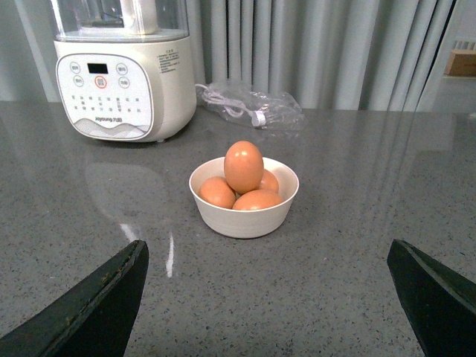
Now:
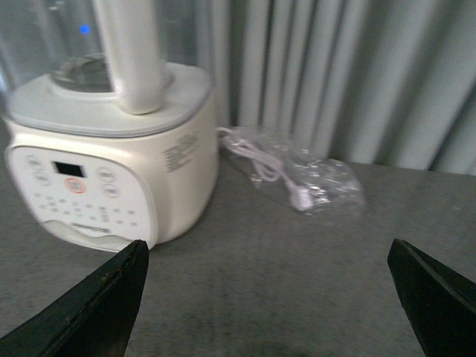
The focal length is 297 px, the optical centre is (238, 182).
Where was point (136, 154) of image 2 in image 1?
[141, 54]
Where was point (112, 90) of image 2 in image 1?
[123, 27]
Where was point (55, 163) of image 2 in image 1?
[89, 65]
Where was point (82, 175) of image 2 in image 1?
[106, 71]
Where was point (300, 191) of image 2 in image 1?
[256, 113]
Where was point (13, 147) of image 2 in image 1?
[61, 58]
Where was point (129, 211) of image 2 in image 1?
[135, 99]
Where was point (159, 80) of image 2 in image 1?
[154, 11]
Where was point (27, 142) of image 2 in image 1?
[71, 52]
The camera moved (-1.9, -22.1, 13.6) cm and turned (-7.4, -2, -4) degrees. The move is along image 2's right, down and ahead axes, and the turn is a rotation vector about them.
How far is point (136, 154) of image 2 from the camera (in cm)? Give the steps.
In image 1: (141, 54)
Lens distortion: small
Corrected for the turn = (141, 54) rotated by (7.4, 2, 4) degrees = (157, 1)
Disparity in y = 1 - 154 = -153 px
Pixels from centre = 1 - 182 = -181 px
Depth = (focal length × move down - pixels from centre × move ahead) / disparity = (297 × (-22.1) - (-181) × 13.6) / (-153) = (-6563.7 - (-2461.6)) / (-153) = -4102.1 / (-153) = 26.8 cm
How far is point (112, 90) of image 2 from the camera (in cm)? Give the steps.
In image 1: (123, 27)
Lens distortion: small
Corrected for the turn = (123, 27) rotated by (7.4, 2, 4) degrees = (139, -31)
Disparity in y = -31 - 90 = -121 px
Pixels from centre = -31 - 182 = -213 px
Depth = (focal length × move down - pixels from centre × move ahead) / disparity = (297 × (-22.1) - (-213) × 13.6) / (-121) = (-6563.7 - (-2896.8)) / (-121) = -3666.9 / (-121) = 30.3 cm
